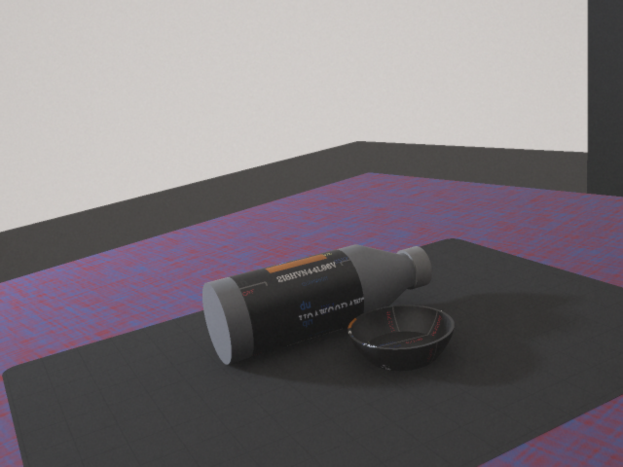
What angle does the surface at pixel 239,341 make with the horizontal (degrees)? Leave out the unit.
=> 79
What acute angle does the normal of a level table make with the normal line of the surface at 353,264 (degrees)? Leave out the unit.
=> 37
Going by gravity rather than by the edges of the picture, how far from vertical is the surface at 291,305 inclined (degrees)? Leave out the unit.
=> 19
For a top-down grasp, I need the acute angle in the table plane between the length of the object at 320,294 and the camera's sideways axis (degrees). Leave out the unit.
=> 26
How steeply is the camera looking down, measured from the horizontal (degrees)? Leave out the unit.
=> 16
